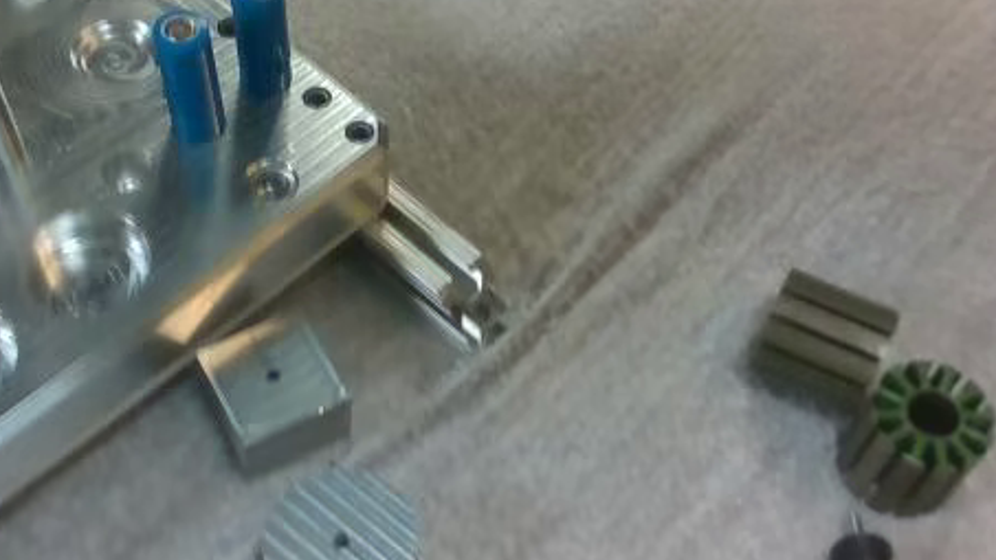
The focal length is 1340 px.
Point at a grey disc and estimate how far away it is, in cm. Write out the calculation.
Position in the image: (339, 552)
Edge pixels: (260, 555), (418, 555)
Apparent size = 418 − 260 = 158 px
Physical size ≈ 4.9 cm
Depth = focal length × physical size / apparent size = 1340 × 4.9 / 158 = 41.6 cm
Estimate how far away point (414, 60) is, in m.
0.562
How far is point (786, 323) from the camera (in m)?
0.462
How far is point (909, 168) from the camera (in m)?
0.541
